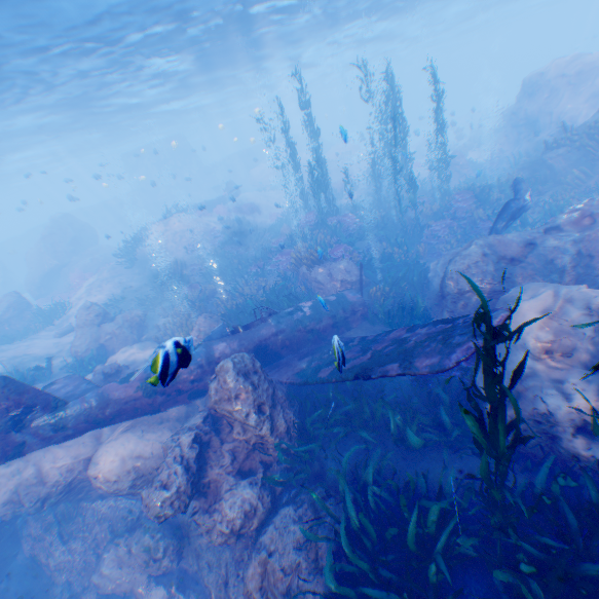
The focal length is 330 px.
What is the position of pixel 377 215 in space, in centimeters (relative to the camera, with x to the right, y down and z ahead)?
(456, -494, 1931)

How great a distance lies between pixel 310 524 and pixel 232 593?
10.4 ft

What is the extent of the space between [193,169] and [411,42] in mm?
34199

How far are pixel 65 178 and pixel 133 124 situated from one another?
46.2 metres

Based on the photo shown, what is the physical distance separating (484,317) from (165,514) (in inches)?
255

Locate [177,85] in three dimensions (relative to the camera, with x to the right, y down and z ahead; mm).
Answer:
(-10430, -18188, 27868)

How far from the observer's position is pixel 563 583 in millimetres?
3889

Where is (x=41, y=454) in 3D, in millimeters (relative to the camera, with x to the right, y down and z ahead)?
(-6827, 4104, 8643)

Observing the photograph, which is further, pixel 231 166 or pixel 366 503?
pixel 231 166

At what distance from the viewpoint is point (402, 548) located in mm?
4584

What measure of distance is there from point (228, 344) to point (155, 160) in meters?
45.7

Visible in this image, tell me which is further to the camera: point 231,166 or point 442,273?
point 231,166

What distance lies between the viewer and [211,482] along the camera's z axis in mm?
7002

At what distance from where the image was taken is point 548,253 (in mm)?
8814

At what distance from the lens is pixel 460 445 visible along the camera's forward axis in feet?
21.1

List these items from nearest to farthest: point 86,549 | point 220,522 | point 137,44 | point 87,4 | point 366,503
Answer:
point 366,503 < point 220,522 < point 86,549 < point 87,4 < point 137,44

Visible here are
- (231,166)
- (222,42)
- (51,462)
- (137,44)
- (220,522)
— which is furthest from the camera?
(231,166)

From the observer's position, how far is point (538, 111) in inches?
859

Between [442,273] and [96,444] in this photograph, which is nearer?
[96,444]

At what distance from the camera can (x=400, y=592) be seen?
425 centimetres

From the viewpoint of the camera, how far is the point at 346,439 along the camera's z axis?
7225mm

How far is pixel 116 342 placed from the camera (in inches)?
581

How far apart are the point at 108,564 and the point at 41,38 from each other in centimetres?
1981
